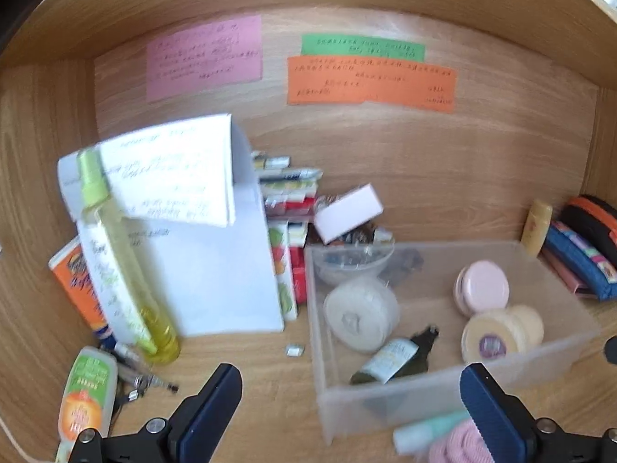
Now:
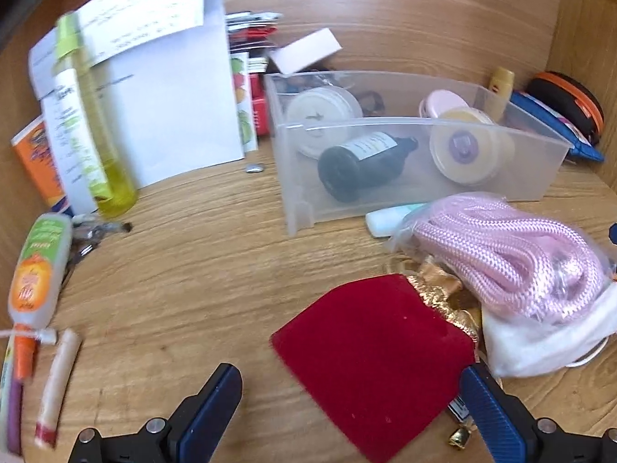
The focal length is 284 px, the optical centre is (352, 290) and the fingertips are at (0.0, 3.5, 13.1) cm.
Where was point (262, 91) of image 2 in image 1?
[303, 263]
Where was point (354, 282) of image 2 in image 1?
out of view
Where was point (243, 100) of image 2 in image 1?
[283, 272]
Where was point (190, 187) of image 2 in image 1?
[232, 356]
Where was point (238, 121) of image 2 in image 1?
[278, 292]
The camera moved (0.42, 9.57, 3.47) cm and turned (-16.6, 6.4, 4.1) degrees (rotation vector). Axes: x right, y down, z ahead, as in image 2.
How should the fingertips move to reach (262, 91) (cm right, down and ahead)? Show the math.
Same point in image 1: (303, 263)
Lens distortion: too large to triangulate
Estimated depth ≈ 21.8 cm
Right of the camera ≈ -8.8 cm
Down from the camera ≈ -19.5 cm
Offset = (right, down, depth) - fingertips = (-8.8, -19.5, 21.8) - (0.0, 3.5, 13.1) = (-8.8, -23.0, 8.7) cm
Is that point where the fingertips would close? no
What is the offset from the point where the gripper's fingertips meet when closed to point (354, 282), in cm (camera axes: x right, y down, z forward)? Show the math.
Same point in image 1: out of view, so can't triangulate
Estimated depth ≈ 13.5 cm
Right of the camera = (x - centre x) · depth / focal length = (354 - 352) · 13.5 / 284 = 0.1 cm
Down from the camera = (y - centre y) · depth / focal length = (282 - 290) · 13.5 / 284 = -0.4 cm
Offset = (right, down, depth) - fingertips = (0.1, -0.4, 13.5) - (0.0, 3.5, 13.1) = (0.1, -3.9, 0.4) cm
Is that point where the fingertips would close? no
